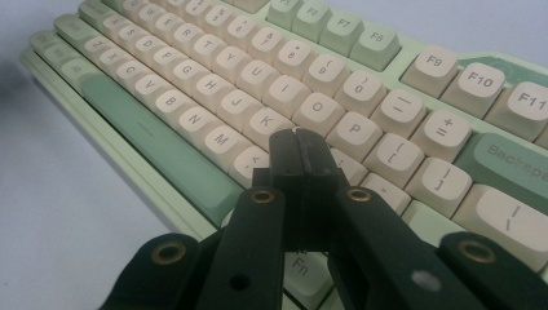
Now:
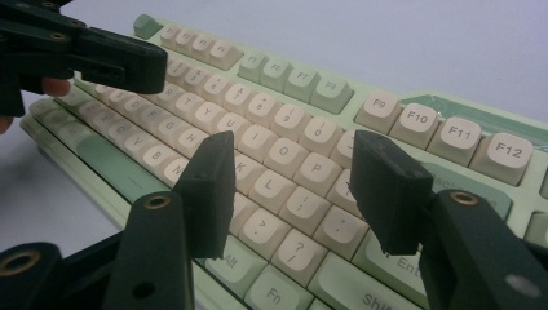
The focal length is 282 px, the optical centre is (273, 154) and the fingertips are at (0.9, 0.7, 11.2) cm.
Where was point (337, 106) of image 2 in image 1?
[381, 62]
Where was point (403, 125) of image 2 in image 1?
[462, 88]
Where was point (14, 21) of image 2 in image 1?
out of view
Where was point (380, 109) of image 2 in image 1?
[435, 67]
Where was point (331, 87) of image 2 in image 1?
[377, 38]
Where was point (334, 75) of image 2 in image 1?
[380, 25]
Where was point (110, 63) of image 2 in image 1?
out of view
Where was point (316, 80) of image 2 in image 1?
[359, 29]
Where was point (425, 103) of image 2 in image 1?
[490, 65]
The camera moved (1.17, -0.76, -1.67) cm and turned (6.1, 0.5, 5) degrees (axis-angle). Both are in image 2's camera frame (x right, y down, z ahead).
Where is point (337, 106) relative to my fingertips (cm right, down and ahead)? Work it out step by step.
Same point in image 1: (381, 62)
Lens distortion: small
Without the rotation = (381, 62) rotated by (-6.1, -0.5, -5) degrees = (368, 86)
Shift in x = 368 - 337 = 31 px
Pixels from centre = 368 - 273 = 95 px
Depth = (focal length * move right - pixels from centre * move ahead) / shift = (282 * 1.17 - 95 * (-1.67)) / 31 = (329.94 - (-158.65)) / 31 = 488.59 / 31 = 15.8 cm
Right of the camera = (x - centre x) * depth / focal length = (337 - 273) * 15.8 / 282 = 3.6 cm
Down from the camera = (y - centre y) * depth / focal length = (106 - 154) * 15.8 / 282 = -2.7 cm
From the fingertips = (right, down, depth) - fingertips = (3.6, -2.7, 15.8) - (0.9, 0.7, 11.2) = (2.7, -3.4, 4.6) cm
Between the fingers? no
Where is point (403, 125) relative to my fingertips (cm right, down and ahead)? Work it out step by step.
Same point in image 1: (462, 88)
Lens distortion: small
Without the rotation = (462, 88) rotated by (-6.1, -0.5, -5) degrees = (449, 104)
Shift in x = 449 - 403 = 46 px
Pixels from centre = 449 - 273 = 176 px
Depth = (focal length * move right - pixels from centre * move ahead) / shift = (282 * 1.17 - 176 * (-1.67)) / 46 = (329.94 - (-293.92)) / 46 = 623.86 / 46 = 13.6 cm
Right of the camera = (x - centre x) * depth / focal length = (403 - 273) * 13.6 / 282 = 6.3 cm
Down from the camera = (y - centre y) * depth / focal length = (125 - 154) * 13.6 / 282 = -1.4 cm
From the fingertips = (right, down, depth) - fingertips = (6.3, -1.4, 13.6) - (0.9, 0.7, 11.2) = (5.4, -2.1, 2.4) cm
Between the fingers? no
